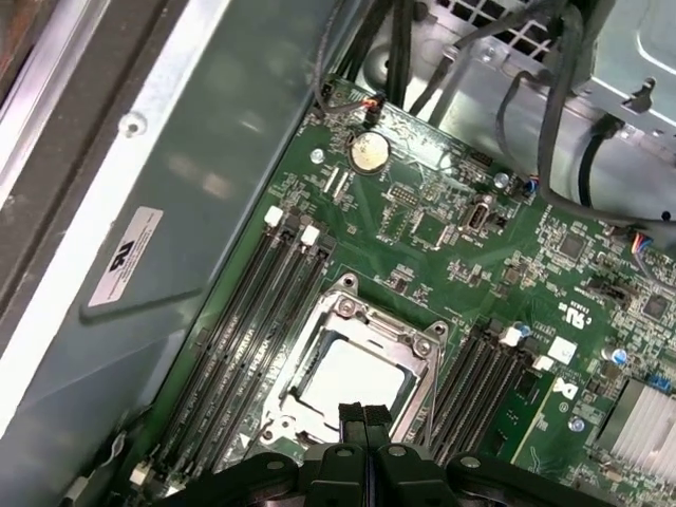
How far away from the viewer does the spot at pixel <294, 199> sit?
8.9 in
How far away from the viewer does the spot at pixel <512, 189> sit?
9.0 in
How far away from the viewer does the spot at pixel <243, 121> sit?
6.0 in
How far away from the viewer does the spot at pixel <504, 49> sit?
9.3 in
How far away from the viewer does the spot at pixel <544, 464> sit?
9.0 in
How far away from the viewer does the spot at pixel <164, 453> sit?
8.6 in
